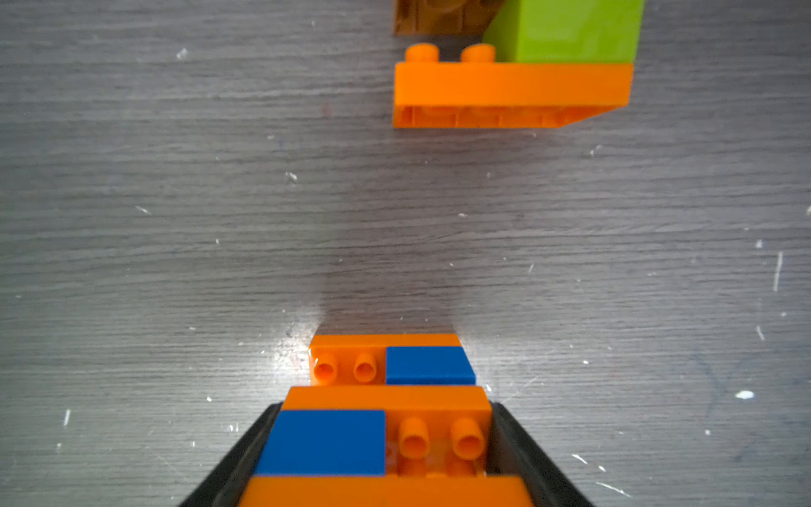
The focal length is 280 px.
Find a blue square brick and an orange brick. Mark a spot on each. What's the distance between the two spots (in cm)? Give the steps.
Blue square brick: at (319, 442), depth ~ 7.5 cm
Orange brick: at (463, 486), depth ~ 6.2 cm
Gap across the image ~ 3.5 cm
Depth gap = 7.5 - 6.2 = 1.3 cm
Total distance = sqrt(gap across the image**2 + depth gap**2) = sqrt(3.5**2 + 1.3**2) = 3.7 cm
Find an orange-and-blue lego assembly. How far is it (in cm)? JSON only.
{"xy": [393, 434], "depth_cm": 8.4}
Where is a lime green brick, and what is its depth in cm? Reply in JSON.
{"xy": [536, 30], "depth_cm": 7.3}
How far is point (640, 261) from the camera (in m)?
0.118
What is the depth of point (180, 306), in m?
0.122
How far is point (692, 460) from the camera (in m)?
0.139
